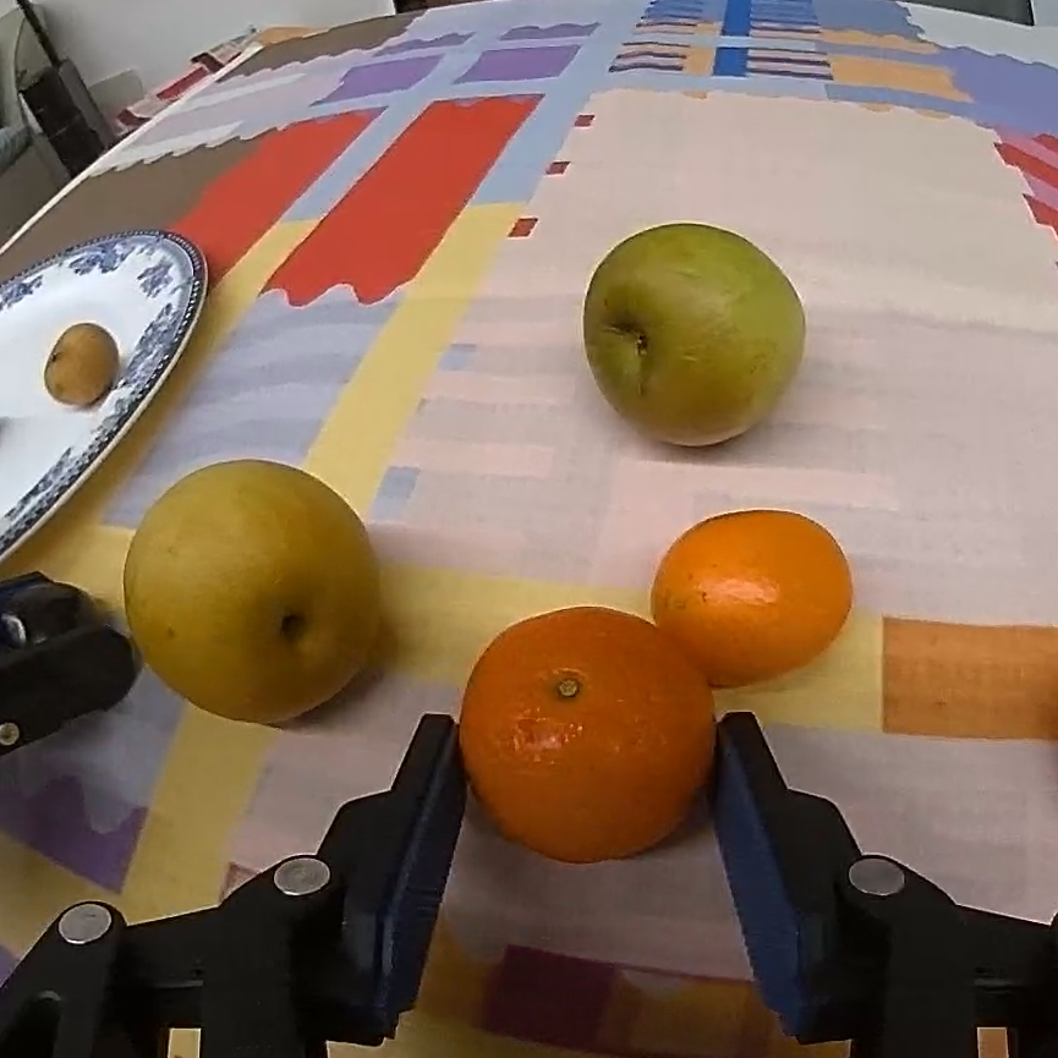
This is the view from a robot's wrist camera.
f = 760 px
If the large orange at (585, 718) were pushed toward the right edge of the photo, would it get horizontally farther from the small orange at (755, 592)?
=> No.
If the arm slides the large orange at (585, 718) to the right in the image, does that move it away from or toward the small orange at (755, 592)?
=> Toward.
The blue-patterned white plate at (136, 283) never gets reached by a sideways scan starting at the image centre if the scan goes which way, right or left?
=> Right.
